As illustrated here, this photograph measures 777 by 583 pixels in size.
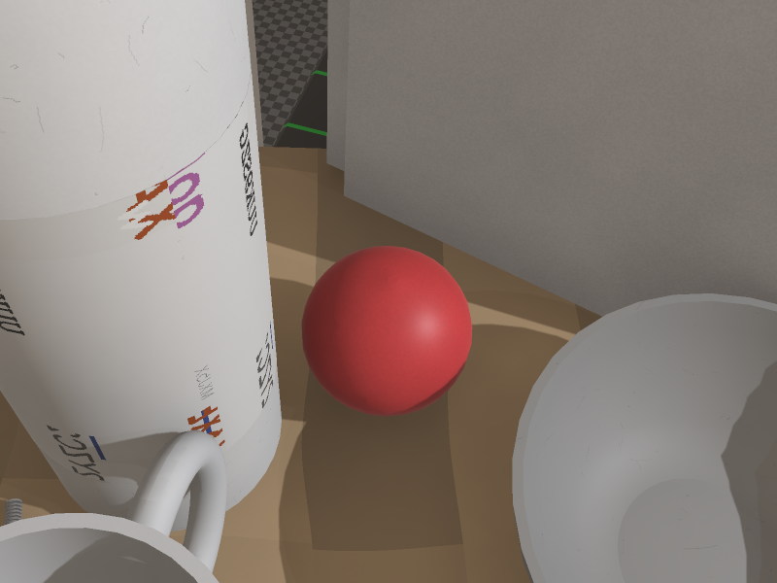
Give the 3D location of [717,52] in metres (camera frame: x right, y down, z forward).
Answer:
(0.088, -0.064, 0.217)

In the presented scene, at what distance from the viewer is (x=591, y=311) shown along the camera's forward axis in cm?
31.6

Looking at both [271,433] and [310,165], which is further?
[310,165]

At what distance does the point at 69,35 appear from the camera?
110 mm

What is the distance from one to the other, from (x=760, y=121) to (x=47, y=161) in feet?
0.613

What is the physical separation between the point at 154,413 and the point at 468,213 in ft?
0.517

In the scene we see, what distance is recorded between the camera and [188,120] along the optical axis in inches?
5.37

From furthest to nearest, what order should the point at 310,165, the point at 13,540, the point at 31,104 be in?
the point at 310,165 → the point at 13,540 → the point at 31,104

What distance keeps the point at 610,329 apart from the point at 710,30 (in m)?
0.091

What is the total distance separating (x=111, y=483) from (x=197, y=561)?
0.258 feet

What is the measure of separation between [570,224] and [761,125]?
3.06 inches

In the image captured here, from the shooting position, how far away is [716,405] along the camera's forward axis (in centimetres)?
27.6

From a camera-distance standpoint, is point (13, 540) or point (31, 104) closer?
point (31, 104)

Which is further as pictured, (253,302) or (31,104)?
(253,302)

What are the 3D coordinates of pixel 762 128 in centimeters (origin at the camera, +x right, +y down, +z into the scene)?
(10.4, -4.5, 22.6)

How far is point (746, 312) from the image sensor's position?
0.260m

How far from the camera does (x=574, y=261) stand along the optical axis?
301 mm

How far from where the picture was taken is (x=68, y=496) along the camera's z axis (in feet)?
0.851

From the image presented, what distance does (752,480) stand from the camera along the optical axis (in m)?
0.273

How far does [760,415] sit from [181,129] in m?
0.222

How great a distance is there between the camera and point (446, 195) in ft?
1.020

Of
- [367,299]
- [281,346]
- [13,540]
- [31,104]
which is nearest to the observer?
[31,104]

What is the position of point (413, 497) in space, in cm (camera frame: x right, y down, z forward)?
(0.8, 6.8, 26.7)
